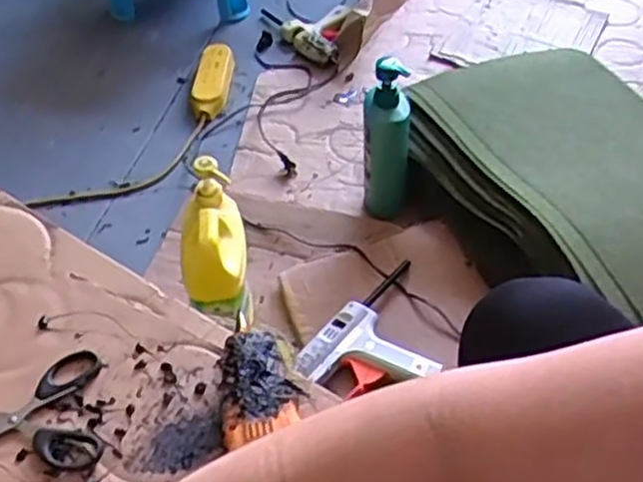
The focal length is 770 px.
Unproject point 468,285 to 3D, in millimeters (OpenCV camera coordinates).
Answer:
(202, 62, 1053)

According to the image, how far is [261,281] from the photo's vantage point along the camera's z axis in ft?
3.60

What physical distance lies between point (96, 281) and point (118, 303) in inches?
1.23

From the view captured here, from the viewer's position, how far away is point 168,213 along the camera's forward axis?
1.17 meters

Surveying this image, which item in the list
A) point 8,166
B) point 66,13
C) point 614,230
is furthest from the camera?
point 66,13

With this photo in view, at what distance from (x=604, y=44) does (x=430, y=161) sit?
0.59m

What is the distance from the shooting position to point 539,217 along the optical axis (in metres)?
0.98

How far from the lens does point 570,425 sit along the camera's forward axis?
0.960 feet

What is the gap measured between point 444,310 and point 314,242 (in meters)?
0.22

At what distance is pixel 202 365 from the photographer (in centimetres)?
60.8

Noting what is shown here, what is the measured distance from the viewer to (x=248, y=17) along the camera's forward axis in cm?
153.4

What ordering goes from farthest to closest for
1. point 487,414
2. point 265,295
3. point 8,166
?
1. point 8,166
2. point 265,295
3. point 487,414

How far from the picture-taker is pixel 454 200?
1.09 meters

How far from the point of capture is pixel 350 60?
4.667ft

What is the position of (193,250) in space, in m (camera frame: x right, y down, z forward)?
(-0.142, 0.011, 0.859)

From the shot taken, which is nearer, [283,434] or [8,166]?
[283,434]

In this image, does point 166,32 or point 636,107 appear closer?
point 636,107

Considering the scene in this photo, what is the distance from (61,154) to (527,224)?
772mm

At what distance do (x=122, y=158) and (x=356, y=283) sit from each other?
0.47 metres

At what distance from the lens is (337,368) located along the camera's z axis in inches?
38.24

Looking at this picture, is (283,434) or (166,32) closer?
(283,434)

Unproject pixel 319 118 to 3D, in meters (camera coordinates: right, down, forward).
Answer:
(-0.004, -0.214, 1.346)

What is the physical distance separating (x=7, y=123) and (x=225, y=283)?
26.24 inches
